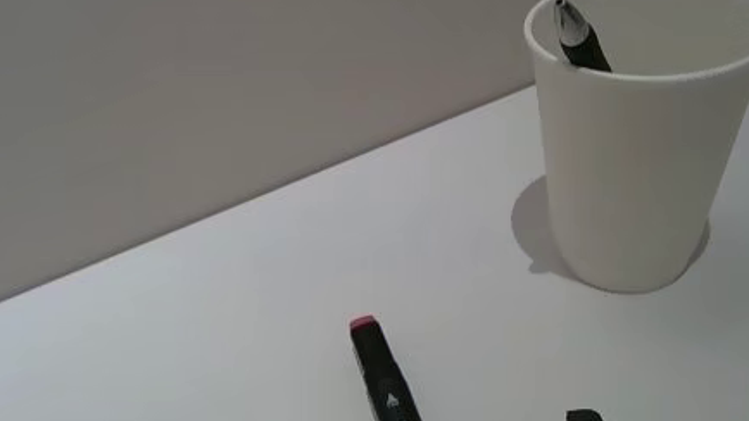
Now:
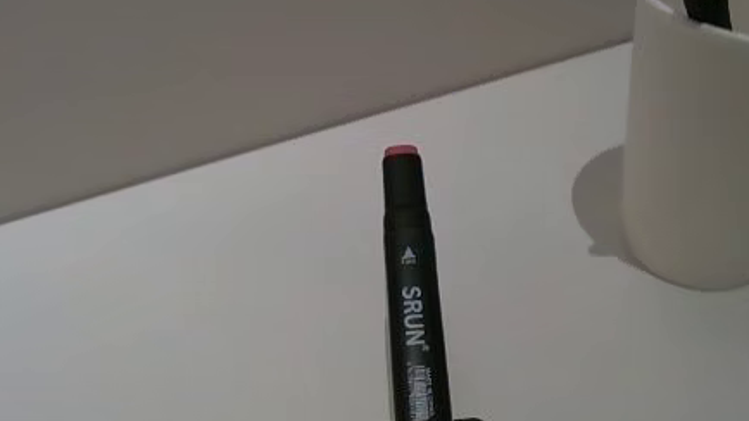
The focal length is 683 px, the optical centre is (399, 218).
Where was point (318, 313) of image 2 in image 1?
[290, 353]
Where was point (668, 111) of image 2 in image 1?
[570, 141]
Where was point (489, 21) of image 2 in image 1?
[424, 71]
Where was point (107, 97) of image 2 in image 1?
[82, 179]
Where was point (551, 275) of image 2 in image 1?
[496, 295]
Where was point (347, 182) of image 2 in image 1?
[308, 231]
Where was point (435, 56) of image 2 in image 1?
[379, 107]
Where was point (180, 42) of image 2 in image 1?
[143, 122]
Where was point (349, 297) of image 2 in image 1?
[317, 335]
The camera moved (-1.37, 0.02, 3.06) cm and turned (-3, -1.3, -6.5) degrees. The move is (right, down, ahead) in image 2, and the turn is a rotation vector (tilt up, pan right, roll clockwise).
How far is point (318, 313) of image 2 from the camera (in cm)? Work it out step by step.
In image 1: (290, 353)
Lens distortion: small
Corrected for the turn = (290, 353) rotated by (3, 1.3, 6.5) degrees = (294, 304)
Disparity in x = 294 - 318 = -24 px
Pixels from centre = 294 - 399 = -105 px
Depth = (focal length · move right - pixels from centre · move ahead) / disparity = (683 · (-1.37) - (-105) · 3.06) / (-24) = (-935.71 - (-321.3)) / (-24) = -614.41 / (-24) = 25.6 cm
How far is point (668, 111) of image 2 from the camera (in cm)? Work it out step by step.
In image 1: (570, 141)
Lens distortion: small
Corrected for the turn = (570, 141) rotated by (3, 1.3, 6.5) degrees = (598, 125)
Disparity in x = 598 - 668 = -70 px
Pixels from centre = 598 - 399 = 199 px
Depth = (focal length · move right - pixels from centre · move ahead) / disparity = (683 · (-1.37) - 199 · 3.06) / (-70) = (-935.71 - 608.94) / (-70) = -1544.65 / (-70) = 22.1 cm
